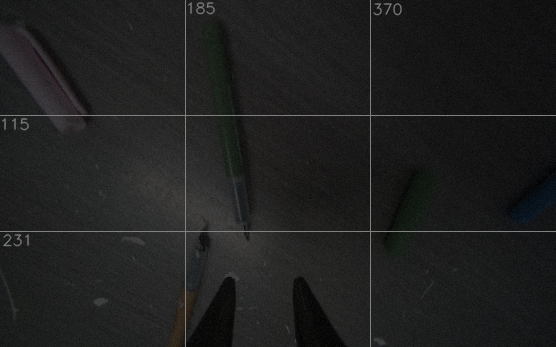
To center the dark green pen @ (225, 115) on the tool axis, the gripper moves 2.2 cm left and 6.6 cm up.
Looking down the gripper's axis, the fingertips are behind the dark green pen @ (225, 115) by 5.7 cm.
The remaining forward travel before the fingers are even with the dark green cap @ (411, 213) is 4.1 cm.
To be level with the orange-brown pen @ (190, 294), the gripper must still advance 2.7 cm.
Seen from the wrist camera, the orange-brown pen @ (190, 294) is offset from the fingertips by 5.2 cm left.
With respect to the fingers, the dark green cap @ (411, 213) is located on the right.
